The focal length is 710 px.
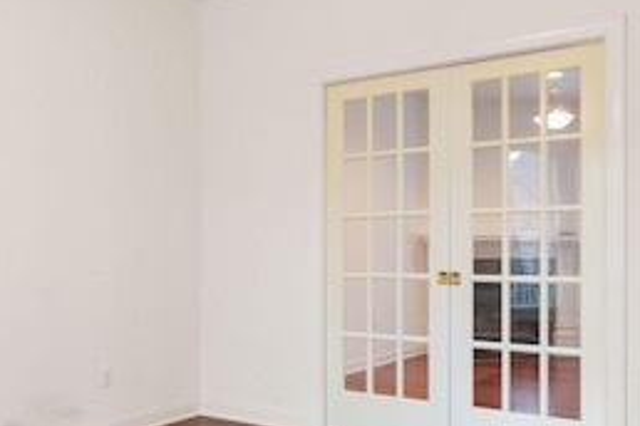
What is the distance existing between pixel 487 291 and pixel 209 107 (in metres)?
2.22

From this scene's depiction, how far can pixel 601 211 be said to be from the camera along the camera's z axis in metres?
3.47

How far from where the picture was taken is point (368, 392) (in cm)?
416

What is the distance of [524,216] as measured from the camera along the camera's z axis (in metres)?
3.69

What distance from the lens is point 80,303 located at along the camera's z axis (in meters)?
3.91

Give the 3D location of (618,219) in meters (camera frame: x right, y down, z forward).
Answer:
(1.36, 0.04, 3.39)

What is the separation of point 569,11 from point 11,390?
11.0 feet

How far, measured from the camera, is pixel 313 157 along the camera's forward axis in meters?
4.34

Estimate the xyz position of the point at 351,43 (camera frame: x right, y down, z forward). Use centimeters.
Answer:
(16, -98, 427)

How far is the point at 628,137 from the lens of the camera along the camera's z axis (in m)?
3.41

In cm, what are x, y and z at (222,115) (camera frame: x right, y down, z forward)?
(-67, -64, 474)

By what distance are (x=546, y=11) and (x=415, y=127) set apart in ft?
2.90

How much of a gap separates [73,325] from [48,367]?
0.90ft

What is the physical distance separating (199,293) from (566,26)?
2.71 meters

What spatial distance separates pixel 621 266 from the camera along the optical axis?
11.1 ft

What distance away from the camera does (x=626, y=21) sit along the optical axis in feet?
11.3

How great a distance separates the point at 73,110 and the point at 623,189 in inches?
113

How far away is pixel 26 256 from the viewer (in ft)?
11.9
